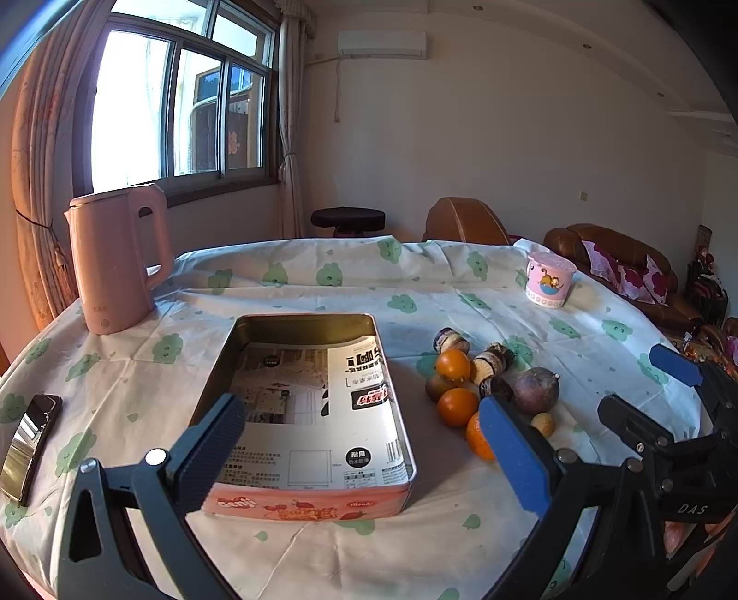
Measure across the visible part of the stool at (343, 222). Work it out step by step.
Physical size ≈ 56.6 cm
Endpoints: (311, 222), (384, 222)
Apparent size = 384 − 311 = 73 px
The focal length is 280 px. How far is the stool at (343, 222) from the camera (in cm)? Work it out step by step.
Distance from the camera = focal length × physical size / apparent size = 280 × 56.6 / 73 = 217.1 cm
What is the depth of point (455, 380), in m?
0.256
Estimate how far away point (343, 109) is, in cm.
203.3
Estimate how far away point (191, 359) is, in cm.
28.4
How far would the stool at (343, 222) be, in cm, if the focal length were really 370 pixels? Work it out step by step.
Distance from the camera = focal length × physical size / apparent size = 370 × 56.6 / 73 = 286.9 cm
